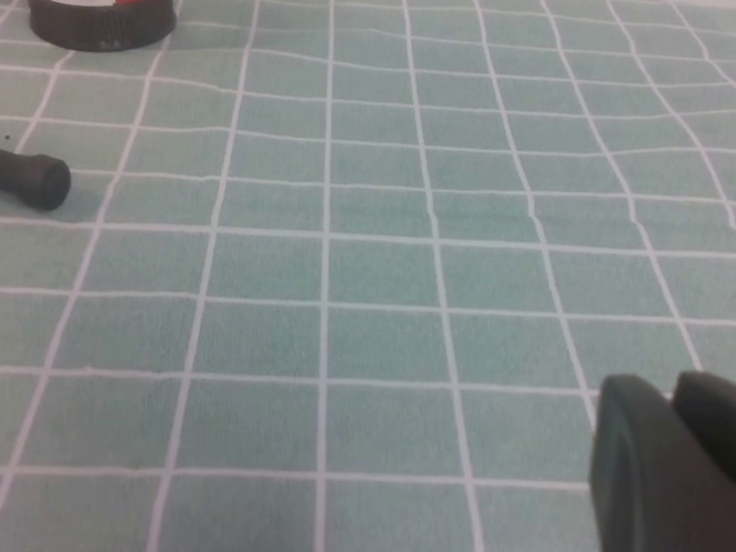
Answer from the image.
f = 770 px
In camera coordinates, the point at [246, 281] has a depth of 13in.
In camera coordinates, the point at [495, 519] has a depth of 10in.
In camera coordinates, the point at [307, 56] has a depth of 20in.
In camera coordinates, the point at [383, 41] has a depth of 21in.
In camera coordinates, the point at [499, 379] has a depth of 12in.
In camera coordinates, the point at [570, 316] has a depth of 13in.
